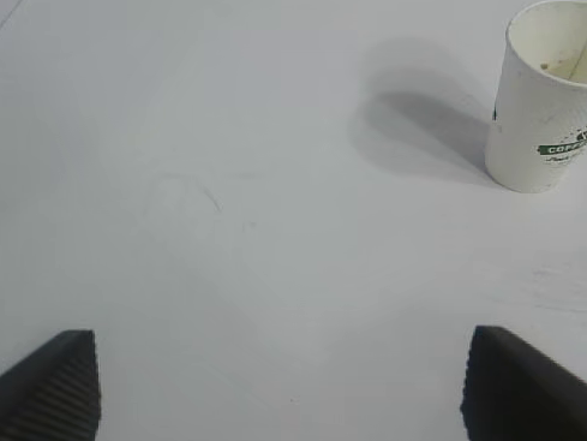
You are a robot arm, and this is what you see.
the cup seen at (563, 97) range from camera: 381 mm.
the point at (481, 53) range from camera: 578 mm.
the point at (317, 138) range from camera: 511 mm.
the point at (502, 411) range from camera: 108 mm.
the point at (372, 25) range from camera: 604 mm.
the point at (403, 292) range from camera: 422 mm.
